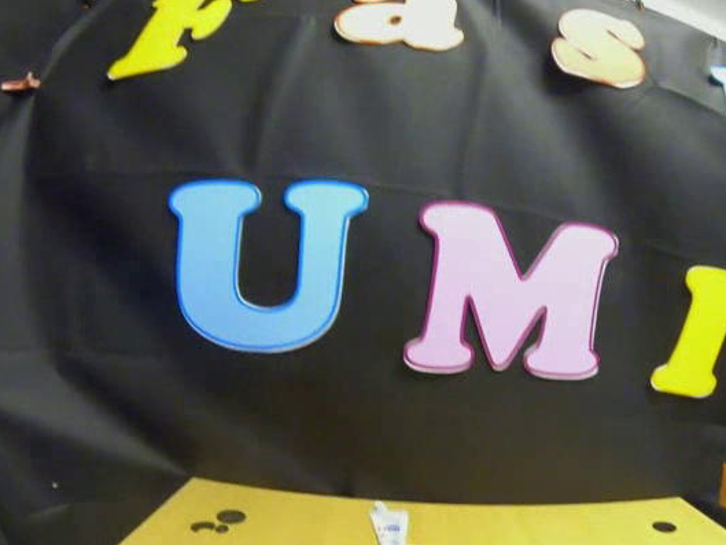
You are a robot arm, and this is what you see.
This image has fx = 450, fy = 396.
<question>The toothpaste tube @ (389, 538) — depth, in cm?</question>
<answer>40.1 centimeters</answer>
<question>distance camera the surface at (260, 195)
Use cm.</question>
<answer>72.1 centimeters</answer>
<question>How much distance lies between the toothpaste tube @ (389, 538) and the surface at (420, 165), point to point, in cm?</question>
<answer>63.3 centimeters</answer>
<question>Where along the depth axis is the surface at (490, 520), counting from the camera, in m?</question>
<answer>0.635 meters</answer>
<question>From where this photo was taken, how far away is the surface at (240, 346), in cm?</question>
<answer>71.2 centimeters</answer>
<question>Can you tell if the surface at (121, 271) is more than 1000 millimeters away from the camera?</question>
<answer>no</answer>
